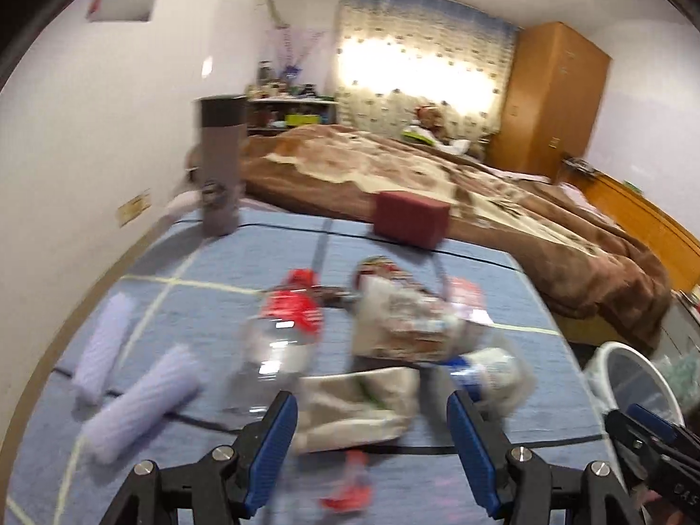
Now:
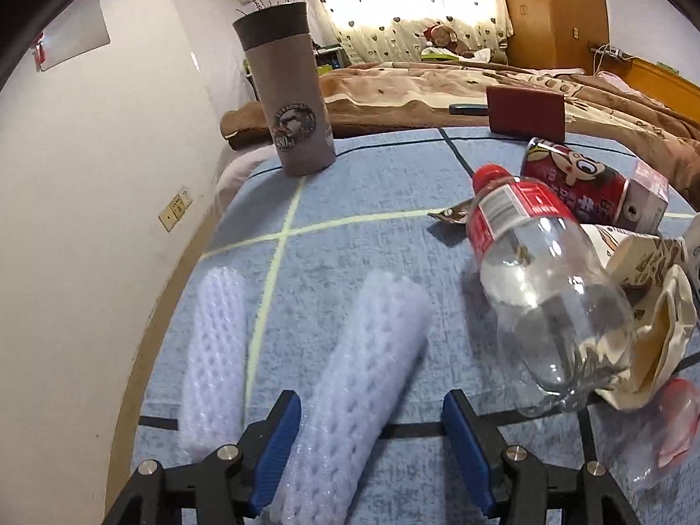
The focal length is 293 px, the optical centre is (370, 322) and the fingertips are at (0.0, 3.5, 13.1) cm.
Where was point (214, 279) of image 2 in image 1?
[119, 300]
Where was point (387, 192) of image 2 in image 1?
[247, 269]
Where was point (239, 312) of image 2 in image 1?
[124, 325]
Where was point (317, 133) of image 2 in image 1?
[226, 207]
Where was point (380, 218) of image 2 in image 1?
[228, 289]
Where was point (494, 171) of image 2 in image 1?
[299, 275]
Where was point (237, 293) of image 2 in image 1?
[126, 313]
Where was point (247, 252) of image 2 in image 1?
[147, 285]
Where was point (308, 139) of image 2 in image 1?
[218, 210]
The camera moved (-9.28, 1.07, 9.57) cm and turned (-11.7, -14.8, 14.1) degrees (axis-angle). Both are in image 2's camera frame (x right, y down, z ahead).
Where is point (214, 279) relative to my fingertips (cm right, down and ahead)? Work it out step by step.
Same point in image 1: (119, 300)
Lens distortion: too large to triangulate
Depth ≈ 15.5 cm
Right of the camera ≈ -9.3 cm
Down from the camera ≈ -2.5 cm
From the fingertips = (right, down, depth) − fingertips = (-9.3, -2.5, 15.5) − (0.0, 3.5, 13.1) = (-9.3, -6.0, 2.4) cm
Between the fingers? no
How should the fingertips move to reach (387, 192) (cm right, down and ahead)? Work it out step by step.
Same point in image 1: (247, 269)
Lens distortion: too large to triangulate
Depth ≈ 22.9 cm
Right of the camera ≈ 1.4 cm
Down from the camera ≈ -11.0 cm
From the fingertips = (right, down, depth) − fingertips = (1.4, -11.0, 22.9) − (0.0, 3.5, 13.1) = (1.4, -14.5, 9.8) cm
Between the fingers? no
